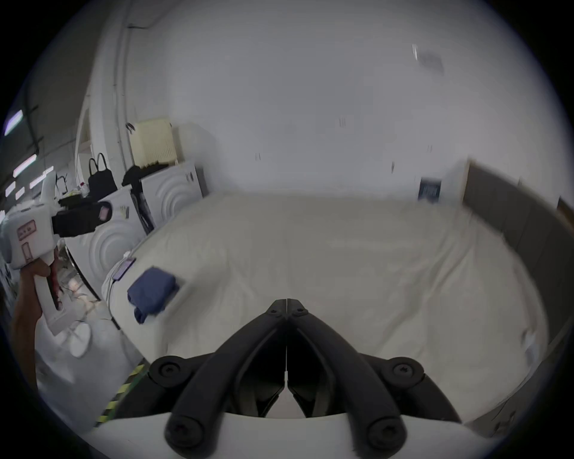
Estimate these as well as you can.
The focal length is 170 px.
- Give me the range from the camera to the surface at [252, 124].
[a] 23.6 inches
[b] 80.6 inches
[c] 43.6 inches
[d] 148.9 inches
- c
- Has the surface at [319, 113] got more than 20 inches of space between it and the camera?
[a] Yes
[b] No
- a
- Estimate how far from the lens the surface at [231, 254] is.
[a] 12.3 inches
[b] 87.6 inches
[c] 23.6 inches
[d] 45.5 inches
- c
- the surface at [185, 234] further from lens than the surface at [178, 186]
[a] No
[b] Yes
- a
- How much farther from the camera is the surface at [343, 193] than the surface at [340, 249]?
[a] 51.9 inches
[b] 32.5 inches
[c] 20.3 inches
- c
- Using depth, how far is the surface at [343, 193] from the surface at [178, 186]?
[a] 33.4 inches
[b] 49.7 inches
- b
